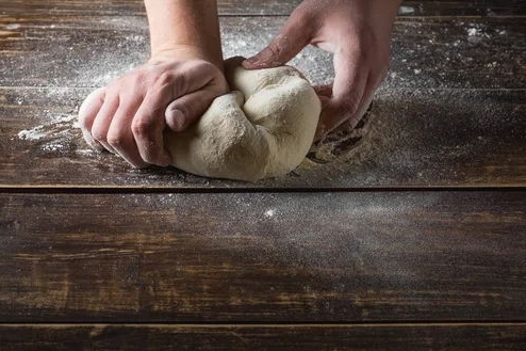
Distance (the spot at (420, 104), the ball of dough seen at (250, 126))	211 millimeters
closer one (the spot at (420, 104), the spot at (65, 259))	The spot at (65, 259)
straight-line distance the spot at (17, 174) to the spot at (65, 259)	123 millimeters
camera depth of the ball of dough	1009 millimeters
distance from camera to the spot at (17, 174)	1031 millimeters
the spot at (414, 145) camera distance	1075 millimeters
